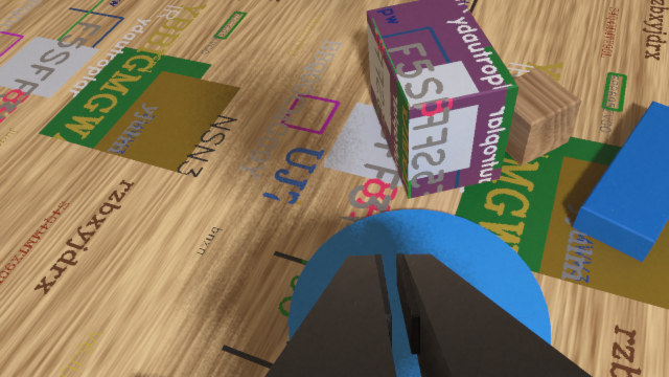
nearer the camera? the box at (439, 94) or point (514, 178)
a. the box at (439, 94)
b. point (514, 178)

a. the box at (439, 94)

For this image, determine the depth of the block at (632, 190).
a. 23.2 cm
b. 46.0 cm

a. 23.2 cm

How far is the block at (632, 190) away from the box at (439, 94)?
a. 5.2 cm
b. 16.9 cm
c. 9.3 cm

c. 9.3 cm

